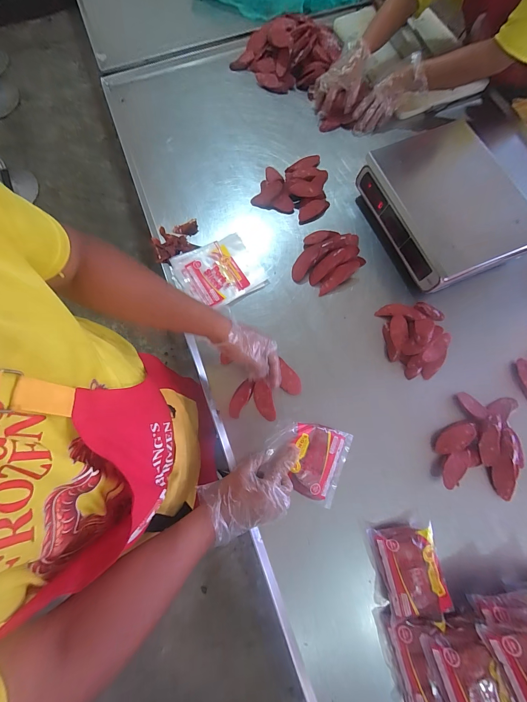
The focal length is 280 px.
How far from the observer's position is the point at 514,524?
565 mm

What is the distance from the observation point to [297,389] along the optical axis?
62.2 centimetres

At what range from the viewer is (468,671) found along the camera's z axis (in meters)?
0.44

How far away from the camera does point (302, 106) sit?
33.10 inches

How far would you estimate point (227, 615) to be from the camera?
117.5cm

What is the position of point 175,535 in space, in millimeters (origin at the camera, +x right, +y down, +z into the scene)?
(-137, 288, 438)

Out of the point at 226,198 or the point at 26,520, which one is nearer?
the point at 26,520

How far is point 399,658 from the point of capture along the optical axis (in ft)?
1.60

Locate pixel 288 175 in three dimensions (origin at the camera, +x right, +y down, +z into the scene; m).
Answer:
(0.068, -0.478, 0.765)

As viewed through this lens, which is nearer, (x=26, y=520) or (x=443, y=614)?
(x=26, y=520)

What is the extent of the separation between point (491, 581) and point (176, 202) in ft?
3.58

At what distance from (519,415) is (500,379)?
84 mm

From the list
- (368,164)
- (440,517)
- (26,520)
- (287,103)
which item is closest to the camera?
(26,520)

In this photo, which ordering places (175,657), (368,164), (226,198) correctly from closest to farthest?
(368,164), (226,198), (175,657)

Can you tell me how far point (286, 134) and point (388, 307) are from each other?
1.903 ft

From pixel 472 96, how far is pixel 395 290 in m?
0.71

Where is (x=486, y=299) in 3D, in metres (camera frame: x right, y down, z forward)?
(0.530, -0.123, 0.668)

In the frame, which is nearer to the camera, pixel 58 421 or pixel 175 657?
pixel 58 421

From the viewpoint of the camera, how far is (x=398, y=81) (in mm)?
780

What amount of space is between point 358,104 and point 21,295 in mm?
997

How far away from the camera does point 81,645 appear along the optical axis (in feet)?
1.00

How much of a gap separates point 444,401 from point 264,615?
1.21m

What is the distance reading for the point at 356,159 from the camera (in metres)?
0.82
